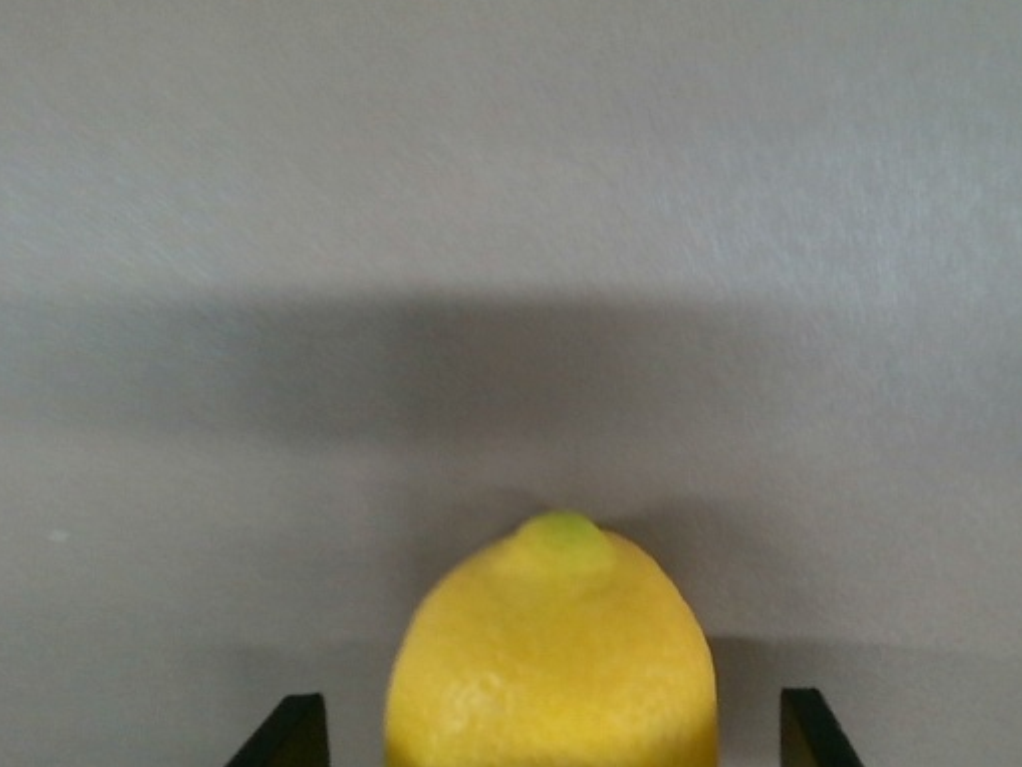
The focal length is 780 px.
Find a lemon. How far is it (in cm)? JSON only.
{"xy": [553, 691], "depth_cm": 12.3}
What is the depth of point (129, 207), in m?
0.162
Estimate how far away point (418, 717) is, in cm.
12.9
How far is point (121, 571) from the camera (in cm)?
17.6
